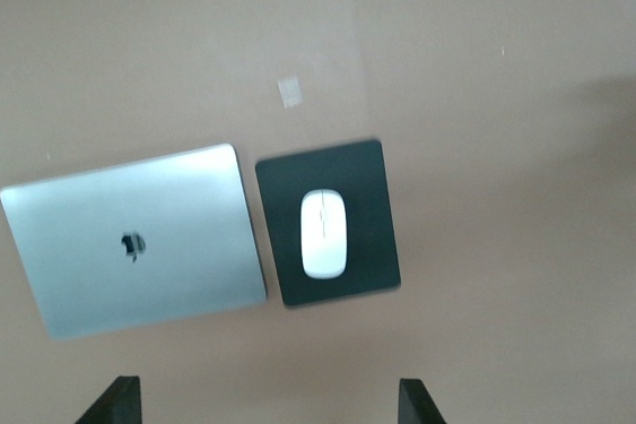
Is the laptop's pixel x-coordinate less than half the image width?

yes

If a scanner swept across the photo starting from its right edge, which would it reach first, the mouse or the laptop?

the mouse

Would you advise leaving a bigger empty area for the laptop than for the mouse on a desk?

yes

